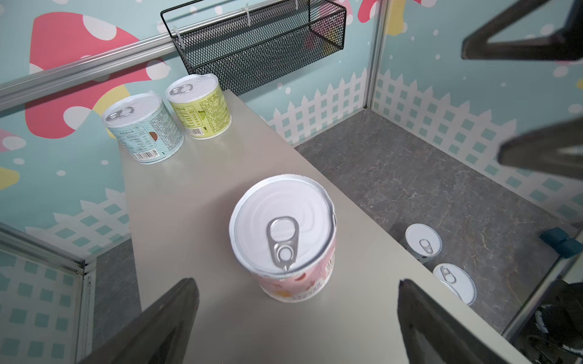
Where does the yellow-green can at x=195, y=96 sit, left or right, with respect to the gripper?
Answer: left
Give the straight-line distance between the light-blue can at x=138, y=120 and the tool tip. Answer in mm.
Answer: 274 mm
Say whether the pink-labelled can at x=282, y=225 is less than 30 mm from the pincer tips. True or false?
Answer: false
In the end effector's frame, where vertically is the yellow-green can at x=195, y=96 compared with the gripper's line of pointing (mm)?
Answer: 54 mm up
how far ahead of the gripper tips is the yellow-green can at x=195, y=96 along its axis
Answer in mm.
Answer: 231 mm
